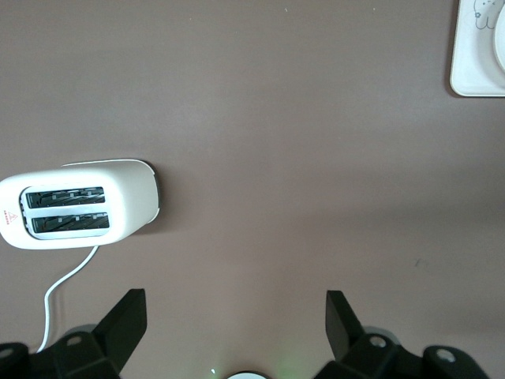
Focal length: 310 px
Describe the move, relative to the hand, that would put the fingertips at the toaster at (80, 204). In cm, please.
Answer:
27.3 left; 1.5 up; 32.9 forward
